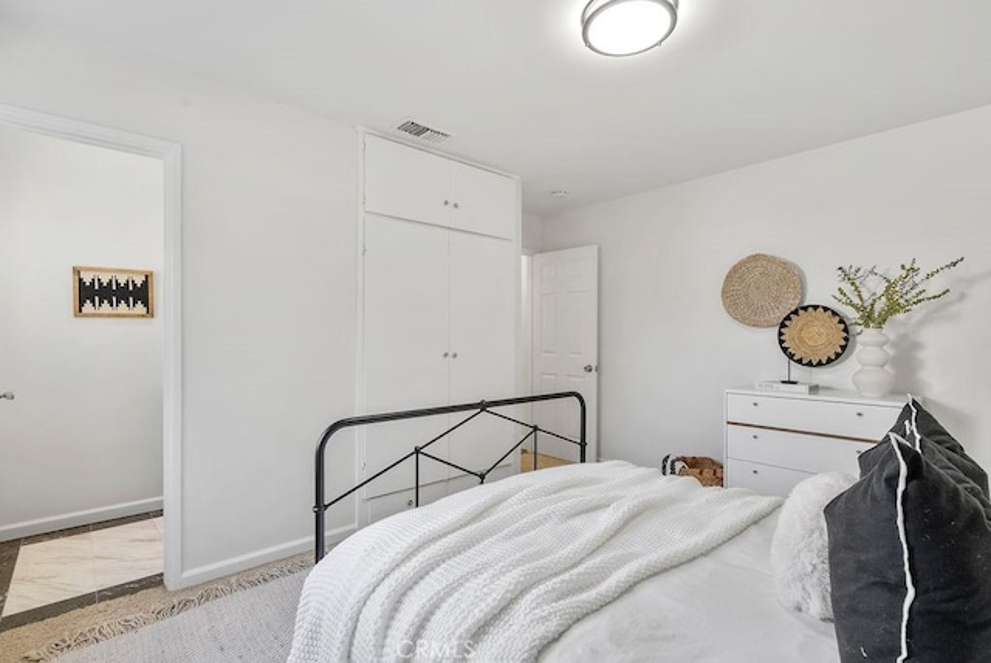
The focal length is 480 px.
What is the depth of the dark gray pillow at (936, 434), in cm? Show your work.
Opposite edges: (892, 426), (990, 493)
True size ≈ 30.6 cm
Size in the image = sqrt((990 - 892)^2 + (493 - 426)^2) = 119 px
Distance from the camera = focal length * true size / size in the image = 480 * 30.6 / 119 = 123.4 cm
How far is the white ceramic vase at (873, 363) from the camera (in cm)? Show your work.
Opposite edges: (873, 328), (872, 397)
True size ≈ 38.4 cm
Size in the image = sqrt((873 - 872)^2 + (397 - 328)^2) = 69 px
Distance from the camera = focal length * true size / size in the image = 480 * 38.4 / 69 = 267.1 cm
